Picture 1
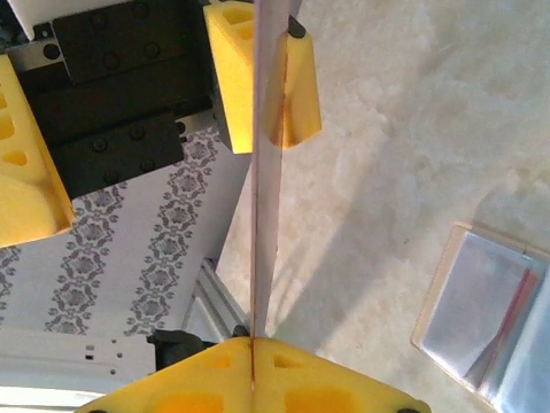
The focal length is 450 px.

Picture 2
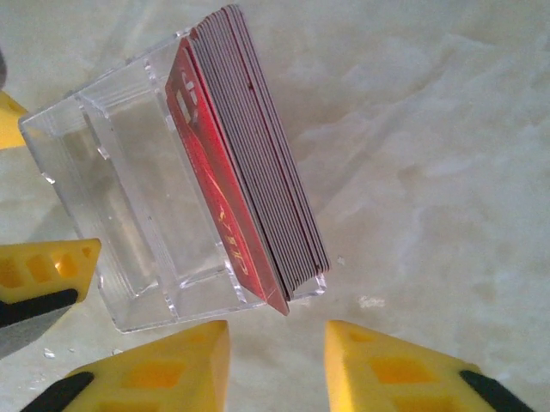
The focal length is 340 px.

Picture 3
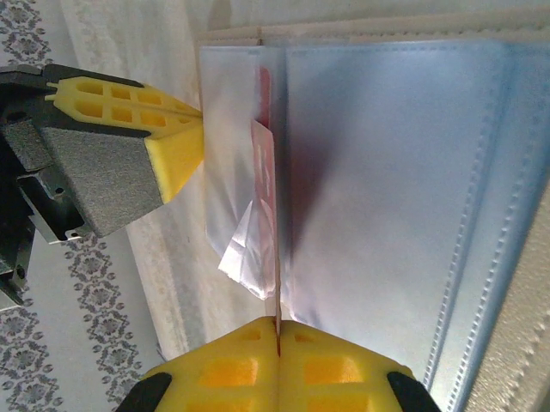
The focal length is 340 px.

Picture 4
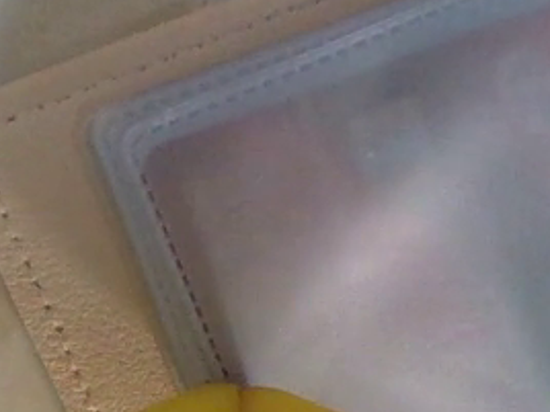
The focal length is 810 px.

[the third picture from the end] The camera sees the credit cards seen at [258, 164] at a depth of 3.9 inches.
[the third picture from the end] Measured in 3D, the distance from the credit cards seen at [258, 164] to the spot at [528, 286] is 6.9 inches.
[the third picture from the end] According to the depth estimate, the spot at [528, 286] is 7.2 inches from the camera.
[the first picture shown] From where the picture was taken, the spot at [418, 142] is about 16.2 inches away.
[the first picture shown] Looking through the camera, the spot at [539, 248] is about 11.7 inches away.
